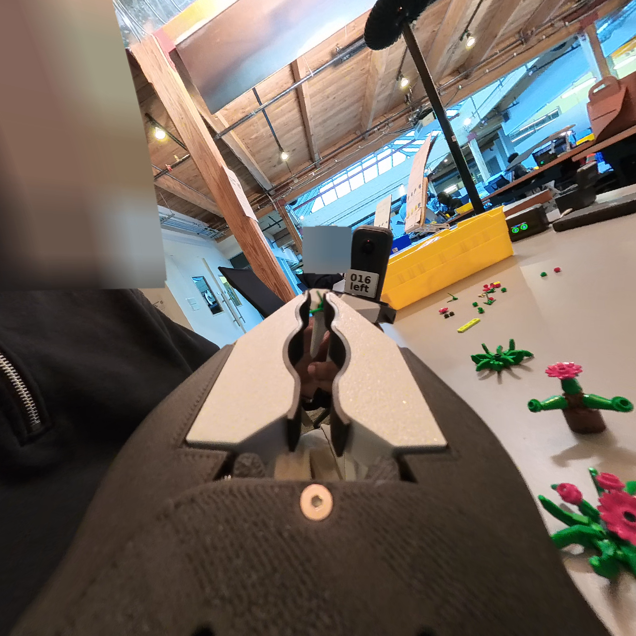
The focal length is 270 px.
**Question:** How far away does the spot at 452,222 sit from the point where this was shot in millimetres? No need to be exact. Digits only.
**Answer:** 3431

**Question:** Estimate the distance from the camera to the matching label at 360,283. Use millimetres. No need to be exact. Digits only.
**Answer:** 315

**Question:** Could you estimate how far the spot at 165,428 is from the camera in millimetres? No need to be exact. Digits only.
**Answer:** 67

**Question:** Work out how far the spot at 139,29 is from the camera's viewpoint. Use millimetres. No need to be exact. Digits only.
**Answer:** 1611

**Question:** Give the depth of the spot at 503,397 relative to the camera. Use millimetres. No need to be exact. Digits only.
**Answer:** 203

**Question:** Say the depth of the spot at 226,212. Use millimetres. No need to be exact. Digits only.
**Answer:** 2028

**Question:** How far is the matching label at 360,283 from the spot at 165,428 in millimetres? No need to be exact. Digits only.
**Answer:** 272

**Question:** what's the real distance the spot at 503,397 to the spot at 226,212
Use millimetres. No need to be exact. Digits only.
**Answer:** 2187

